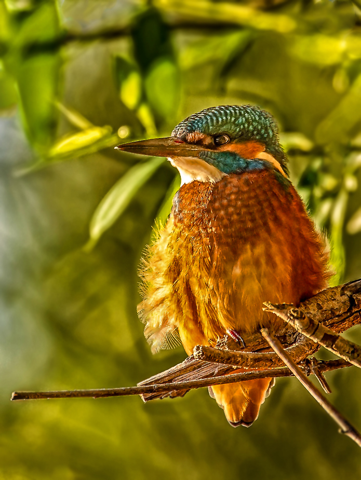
So how long's the dry stick at column 175, row 386 in cm? Roughly is fine. 14cm
